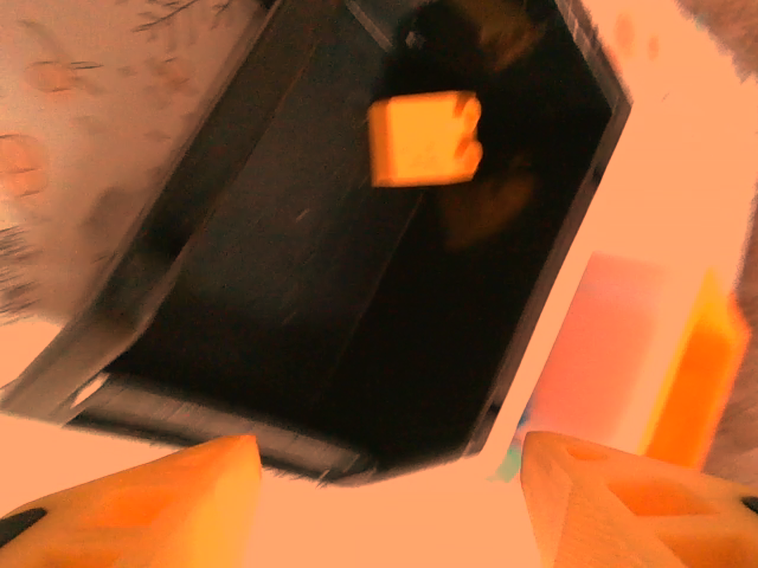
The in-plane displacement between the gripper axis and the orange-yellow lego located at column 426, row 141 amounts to 1.4 cm to the right and 4.4 cm up.
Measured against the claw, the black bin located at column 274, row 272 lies left.
